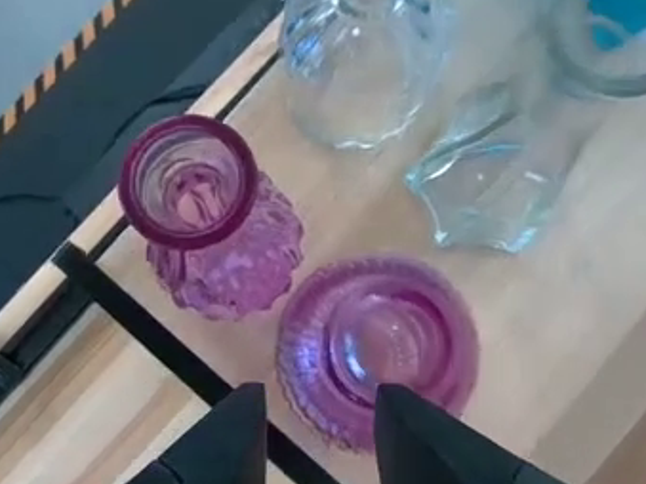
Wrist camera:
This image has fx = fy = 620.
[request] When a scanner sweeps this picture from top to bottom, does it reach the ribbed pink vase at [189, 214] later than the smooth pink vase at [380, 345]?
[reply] no
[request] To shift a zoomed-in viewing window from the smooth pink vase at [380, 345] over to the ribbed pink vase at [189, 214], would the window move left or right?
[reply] left
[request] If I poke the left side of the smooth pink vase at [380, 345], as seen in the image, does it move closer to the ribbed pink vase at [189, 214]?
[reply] no
